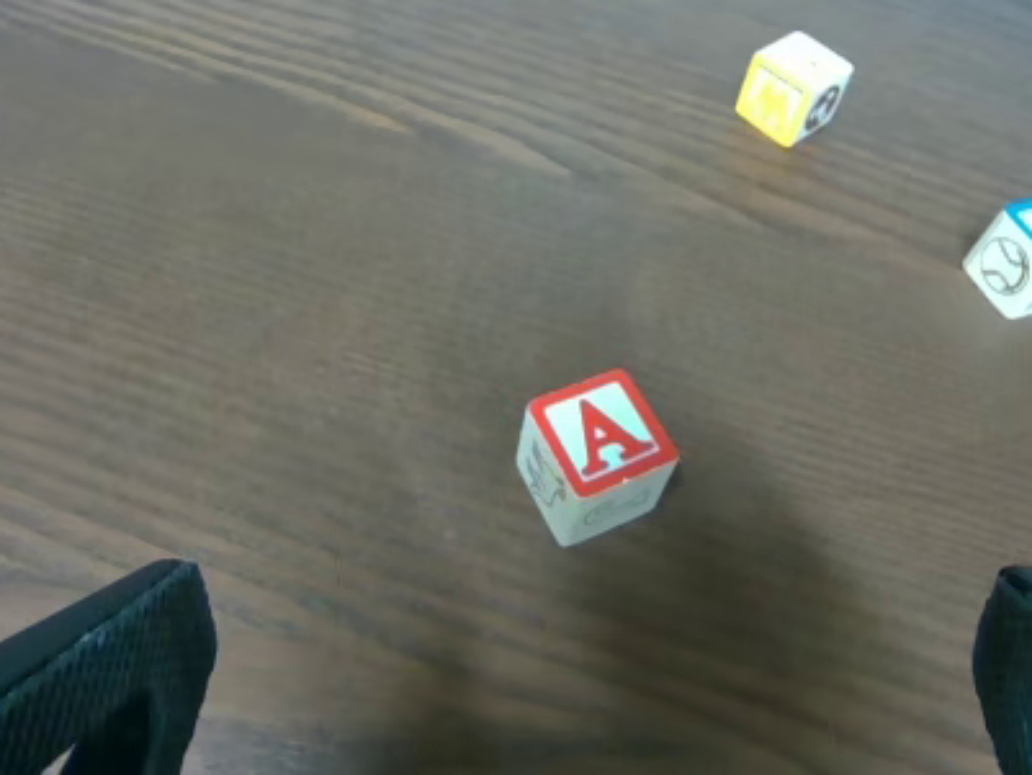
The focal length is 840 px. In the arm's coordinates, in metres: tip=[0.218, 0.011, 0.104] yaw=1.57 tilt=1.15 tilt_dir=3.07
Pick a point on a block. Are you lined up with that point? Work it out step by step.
Block: pixel (595, 449)
Where the gripper would land if lowered straight down: below the picture
Offset right in the picture ≈ 0.017 m
Offset up in the picture ≈ 0.071 m
Picture right, in the arm's axes = (cos(yaw), sin(yaw)) = (cos(1.57), sin(1.57)) = (0.001, 1.000)
Picture up, in the arm's axes = (-sin(yaw), cos(yaw)) = (-1.000, 0.001)
Move = offset right * picture right + offset up * picture up = 0.017 * (0.001, 1.000) + 0.071 * (-1.000, 0.001) = (-0.071, 0.017) m
Target = tip + move = (0.218, 0.011) + (-0.071, 0.017) = (0.147, 0.028) m
Distance to move = sqrt((-0.071)^2 + 0.017^2) = 0.073 m
Lined up (within 0.02 m)? 0.073 >= 0.02, so no
